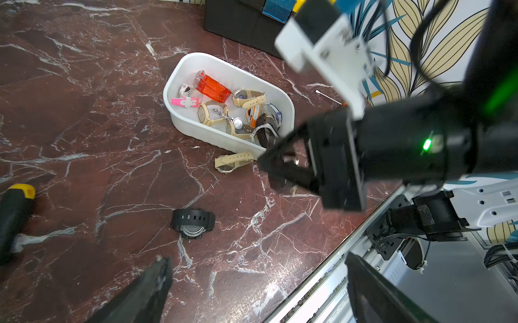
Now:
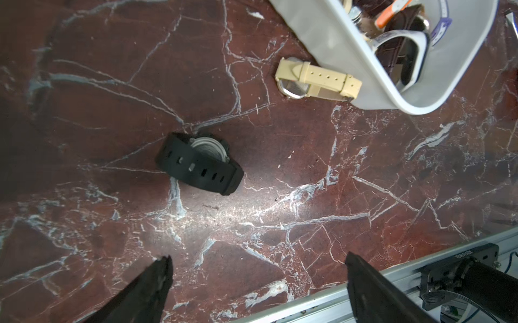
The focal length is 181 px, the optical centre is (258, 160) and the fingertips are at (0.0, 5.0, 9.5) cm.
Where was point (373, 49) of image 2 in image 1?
[251, 137]
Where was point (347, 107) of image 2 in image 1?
[258, 164]
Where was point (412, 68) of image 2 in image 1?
[274, 135]
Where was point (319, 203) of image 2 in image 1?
[270, 220]
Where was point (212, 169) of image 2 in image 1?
[197, 214]
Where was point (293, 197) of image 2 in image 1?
[253, 223]
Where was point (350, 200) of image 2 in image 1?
[289, 209]
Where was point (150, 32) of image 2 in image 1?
[148, 176]
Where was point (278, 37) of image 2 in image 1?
[209, 150]
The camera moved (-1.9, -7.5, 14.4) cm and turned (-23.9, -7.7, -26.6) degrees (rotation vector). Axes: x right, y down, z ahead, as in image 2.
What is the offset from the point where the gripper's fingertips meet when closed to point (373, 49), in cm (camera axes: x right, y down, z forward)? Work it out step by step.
Same point in image 1: (251, 137)
Lens distortion: small
With the camera's turn undone = (251, 137) rotated by (23.9, 7.7, 26.6) degrees = (308, 58)
Parallax in x = 308 − 373 = -65 px
Pixels from centre = 308 − 258 = 50 px
Depth = (focal length × move right − pixels from centre × move ahead) / parallax = (181 × (-1.9) − 50 × 14.4) / (-65) = (-343.9 − 720) / (-65) = -1063.9 / (-65) = 16.4 cm
Right of the camera ≈ 10.5 cm
Down from the camera ≈ -9.5 cm
From the fingertips = (right, down, depth) − fingertips = (10.5, -9.5, 16.4) − (0.0, 5.0, 9.5) = (10.5, -14.5, 6.9) cm
Between the fingers? no
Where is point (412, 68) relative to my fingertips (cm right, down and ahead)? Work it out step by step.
Same point in image 1: (274, 135)
Lens distortion: small
With the camera's turn undone = (274, 135) rotated by (23.9, 7.7, 26.6) degrees = (334, 68)
Parallax in x = 334 − 412 = -78 px
Pixels from centre = 334 − 258 = 76 px
Depth = (focal length × move right − pixels from centre × move ahead) / parallax = (181 × (-1.9) − 76 × 14.4) / (-78) = (-343.9 − 1094.4) / (-78) = -1438.3 / (-78) = 18.4 cm
Right of the camera ≈ 15.7 cm
Down from the camera ≈ -8.8 cm
From the fingertips = (right, down, depth) − fingertips = (15.7, -8.8, 18.4) − (0.0, 5.0, 9.5) = (15.7, -13.8, 8.9) cm
Between the fingers? no
